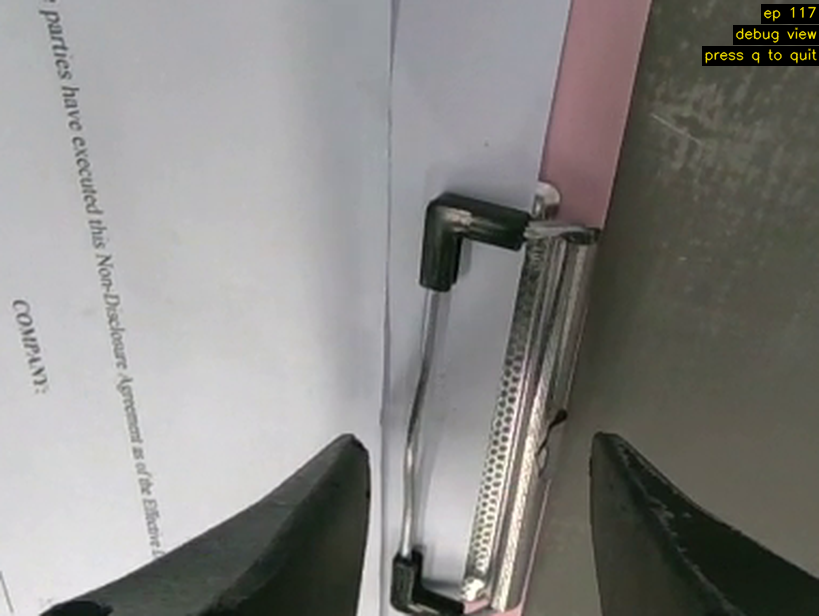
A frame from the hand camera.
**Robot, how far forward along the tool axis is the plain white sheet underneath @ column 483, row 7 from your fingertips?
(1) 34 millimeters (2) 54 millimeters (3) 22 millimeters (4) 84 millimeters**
1

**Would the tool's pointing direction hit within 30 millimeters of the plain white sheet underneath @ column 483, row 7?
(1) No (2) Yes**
1

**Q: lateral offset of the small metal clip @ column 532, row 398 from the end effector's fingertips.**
right 10 millimeters

